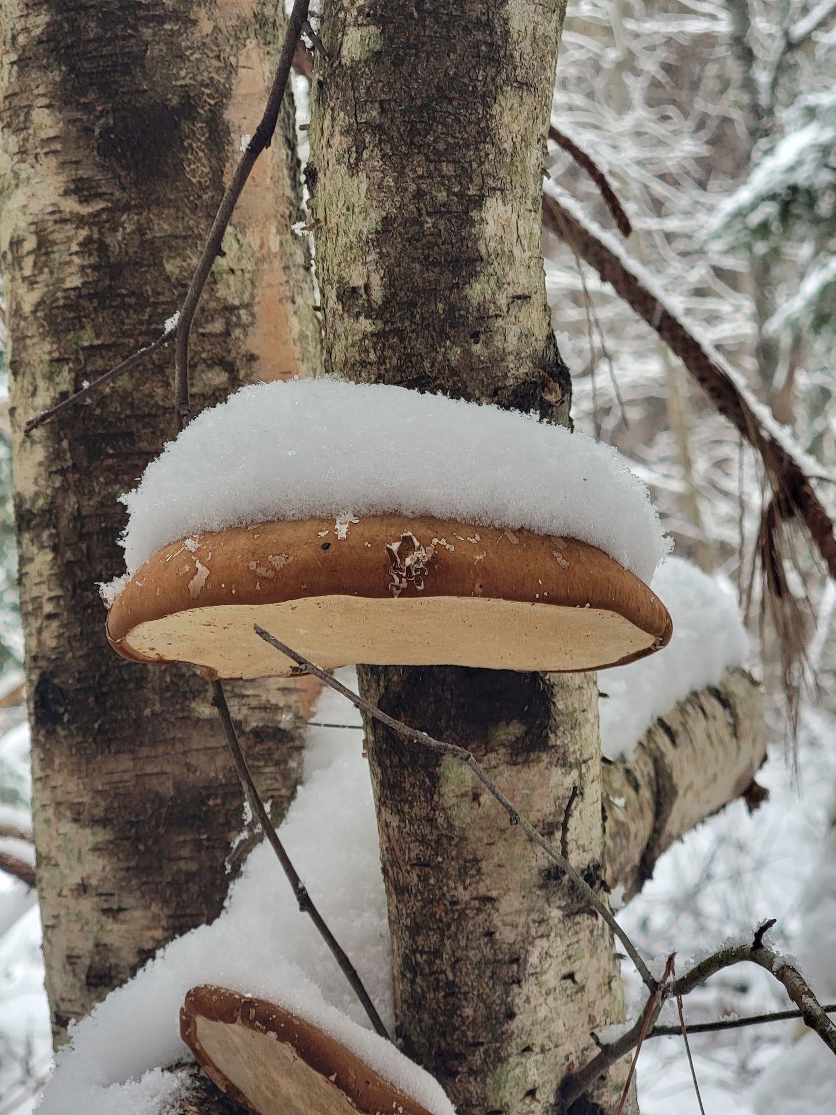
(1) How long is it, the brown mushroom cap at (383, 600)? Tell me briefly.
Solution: I'd put the brown mushroom cap at (383, 600) at 0.17 m.
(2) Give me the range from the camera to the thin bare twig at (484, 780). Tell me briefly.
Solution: About 0.37 m.
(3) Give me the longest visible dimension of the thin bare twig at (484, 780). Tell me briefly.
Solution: 0.17 m, roughly.
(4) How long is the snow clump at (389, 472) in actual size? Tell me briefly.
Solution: 0.16 m, roughly.
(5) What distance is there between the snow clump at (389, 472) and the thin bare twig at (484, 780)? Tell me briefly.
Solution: roughly 0.10 m
